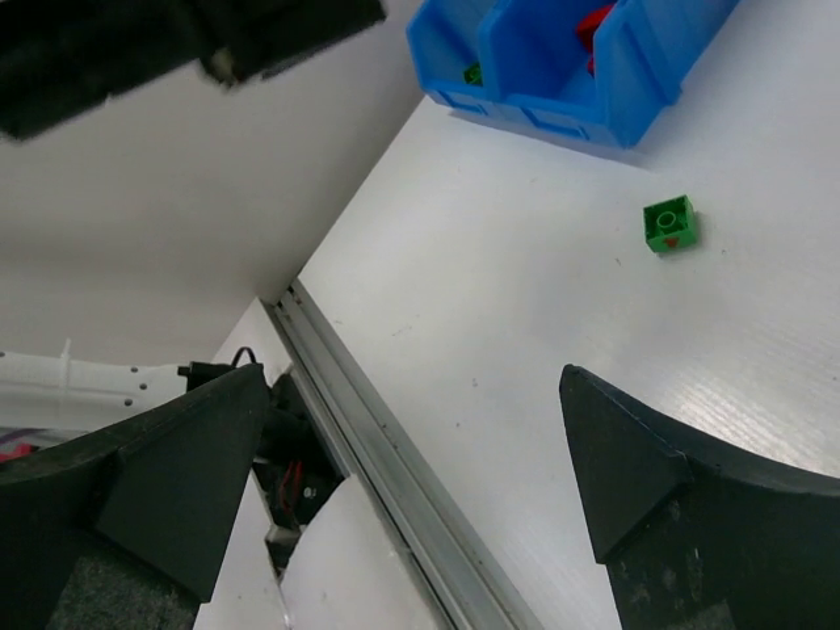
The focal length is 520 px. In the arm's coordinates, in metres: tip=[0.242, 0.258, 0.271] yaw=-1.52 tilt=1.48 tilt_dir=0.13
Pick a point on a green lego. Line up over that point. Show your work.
Green lego: at (670, 219)
Going straight down, the gripper lands at: (692, 517)
Error right in the image ≈ 0.043 m, ignoring height (the point only appears left of the landing spot because of the viewpoint)
Error up in the image ≈ 0.201 m
Image right, in the arm's axes = (cos(yaw), sin(yaw)) = (cos(-1.52), sin(-1.52)) = (0.051, -0.999)
Image up, in the arm's axes = (-sin(yaw), cos(yaw)) = (0.999, 0.051)
Move = error right × image right + error up × image up = 0.043 × (0.051, -0.999) + 0.201 × (0.999, 0.051) = (0.203, -0.033) m
New position = tip + move = (0.242, 0.258) + (0.203, -0.033) = (0.445, 0.225) m
Length of the move = √(0.203² + (-0.033)²) = 0.206 m
Lined up before moving (within 0.02 m)? 0.206 ≥ 0.02, so no
